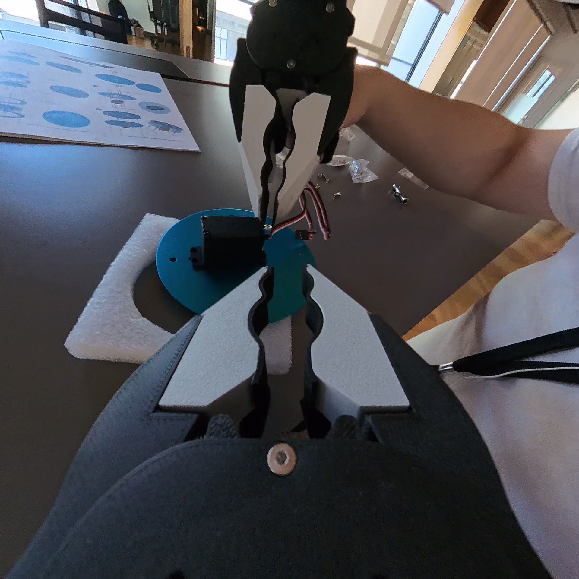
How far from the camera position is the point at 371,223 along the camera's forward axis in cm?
30.9

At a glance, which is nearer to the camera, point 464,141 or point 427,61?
point 464,141

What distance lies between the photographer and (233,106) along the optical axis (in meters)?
0.18

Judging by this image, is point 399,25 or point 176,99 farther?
point 399,25

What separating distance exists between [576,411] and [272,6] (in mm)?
343

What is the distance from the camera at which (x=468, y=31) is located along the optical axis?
435.4cm

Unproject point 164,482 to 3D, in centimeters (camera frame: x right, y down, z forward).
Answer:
(-2.4, 3.7, 4.7)

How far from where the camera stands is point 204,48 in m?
3.76

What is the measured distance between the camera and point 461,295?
1.85m

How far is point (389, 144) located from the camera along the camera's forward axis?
278 millimetres

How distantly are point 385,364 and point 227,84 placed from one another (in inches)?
26.10

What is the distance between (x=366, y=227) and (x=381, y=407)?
26.6 cm

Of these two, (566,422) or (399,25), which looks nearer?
(566,422)

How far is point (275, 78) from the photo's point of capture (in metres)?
0.18

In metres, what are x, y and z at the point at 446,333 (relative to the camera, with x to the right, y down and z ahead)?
(0.192, 0.054, 0.297)

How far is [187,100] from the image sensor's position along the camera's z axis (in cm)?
39.8

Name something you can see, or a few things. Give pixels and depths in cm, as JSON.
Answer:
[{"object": "blue plate", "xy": [185, 278], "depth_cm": 16.2}, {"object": "dark table", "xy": [62, 200], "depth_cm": 19.2}, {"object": "round cut-out", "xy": [152, 297], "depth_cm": 15.9}, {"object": "servo motor", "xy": [230, 244], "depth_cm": 15.9}]

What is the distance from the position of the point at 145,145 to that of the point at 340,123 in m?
0.23
